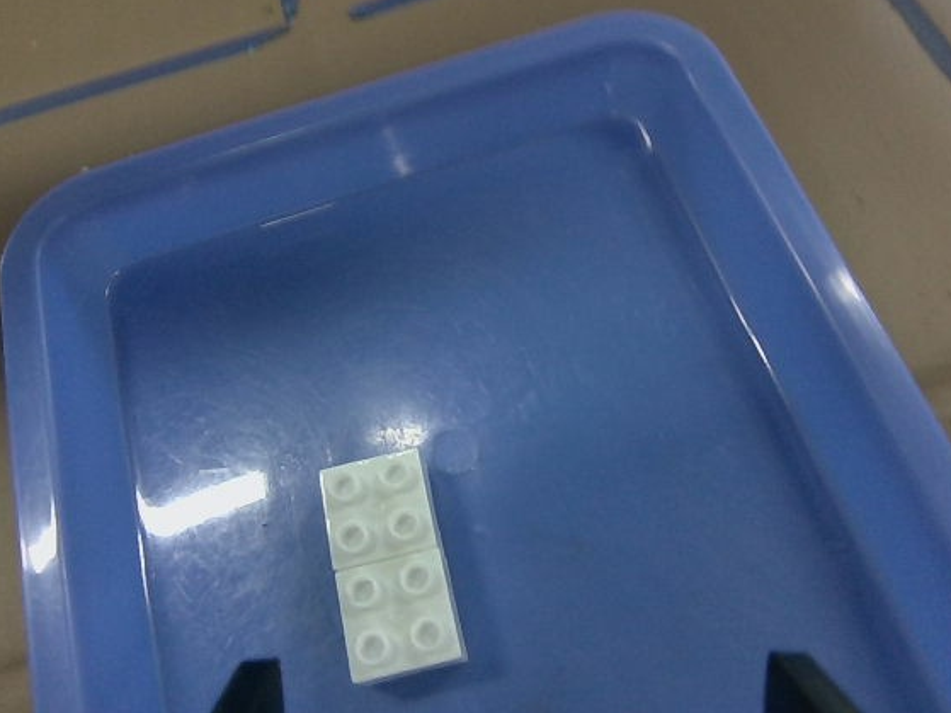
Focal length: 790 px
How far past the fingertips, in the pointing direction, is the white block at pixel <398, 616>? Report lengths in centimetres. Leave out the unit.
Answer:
6.5
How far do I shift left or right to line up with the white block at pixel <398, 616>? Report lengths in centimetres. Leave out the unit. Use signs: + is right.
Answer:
-3.0
